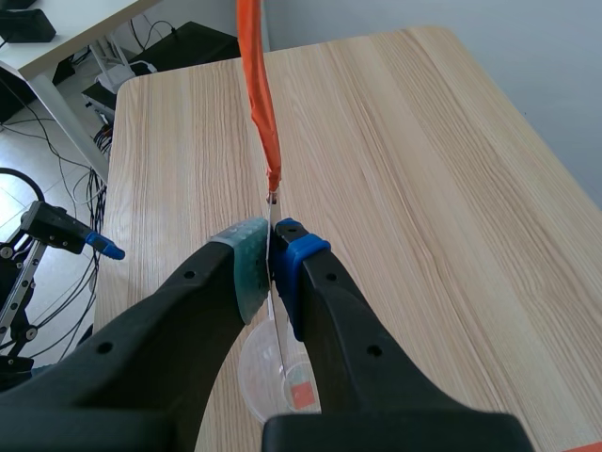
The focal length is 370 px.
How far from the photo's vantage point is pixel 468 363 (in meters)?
0.359

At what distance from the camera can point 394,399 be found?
2.22 inches

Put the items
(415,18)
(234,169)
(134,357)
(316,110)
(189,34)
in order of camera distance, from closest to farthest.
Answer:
(134,357) < (234,169) < (316,110) < (415,18) < (189,34)

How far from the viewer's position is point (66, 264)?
4.447 feet

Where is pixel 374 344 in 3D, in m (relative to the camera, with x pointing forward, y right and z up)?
(0.068, 0.012, -0.022)

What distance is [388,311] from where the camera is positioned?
1.289 ft

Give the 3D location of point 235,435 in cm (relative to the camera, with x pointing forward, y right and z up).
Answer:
(33.6, -6.6, -19.5)

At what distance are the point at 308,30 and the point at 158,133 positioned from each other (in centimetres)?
82.5

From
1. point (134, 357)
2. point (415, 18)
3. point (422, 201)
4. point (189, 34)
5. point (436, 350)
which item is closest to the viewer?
point (134, 357)

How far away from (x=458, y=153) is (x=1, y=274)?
53.6 centimetres

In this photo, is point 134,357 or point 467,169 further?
point 467,169

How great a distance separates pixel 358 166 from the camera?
0.506 m

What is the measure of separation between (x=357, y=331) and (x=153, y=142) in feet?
1.818

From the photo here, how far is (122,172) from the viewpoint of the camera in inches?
20.45

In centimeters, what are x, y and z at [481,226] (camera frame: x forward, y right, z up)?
(44.3, 21.1, -0.3)

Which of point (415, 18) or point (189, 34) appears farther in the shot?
point (189, 34)

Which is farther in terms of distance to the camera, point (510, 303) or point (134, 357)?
point (510, 303)

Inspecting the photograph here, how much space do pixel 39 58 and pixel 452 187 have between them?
782 mm

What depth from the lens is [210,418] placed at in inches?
13.59

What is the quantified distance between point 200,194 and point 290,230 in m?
0.404

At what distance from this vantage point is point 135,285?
425mm

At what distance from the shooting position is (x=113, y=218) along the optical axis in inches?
18.79

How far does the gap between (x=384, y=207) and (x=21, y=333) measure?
39.9cm
